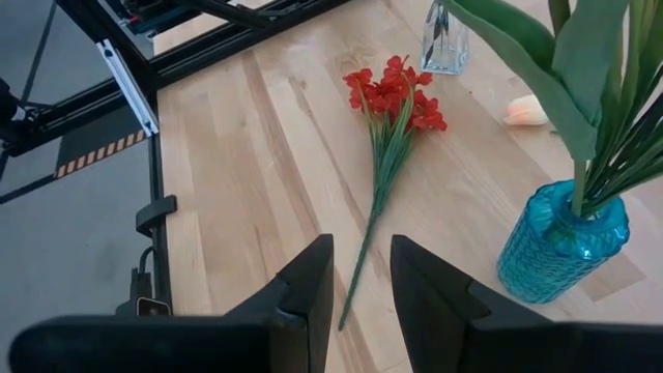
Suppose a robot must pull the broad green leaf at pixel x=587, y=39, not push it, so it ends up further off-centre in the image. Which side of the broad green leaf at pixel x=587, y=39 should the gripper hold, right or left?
Right.
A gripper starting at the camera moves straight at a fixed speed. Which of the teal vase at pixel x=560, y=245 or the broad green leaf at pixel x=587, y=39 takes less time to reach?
The broad green leaf.
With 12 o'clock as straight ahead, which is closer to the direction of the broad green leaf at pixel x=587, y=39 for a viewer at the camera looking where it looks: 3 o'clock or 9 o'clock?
3 o'clock.
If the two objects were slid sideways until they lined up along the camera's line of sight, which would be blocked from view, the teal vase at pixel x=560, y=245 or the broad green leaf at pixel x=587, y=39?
The teal vase.
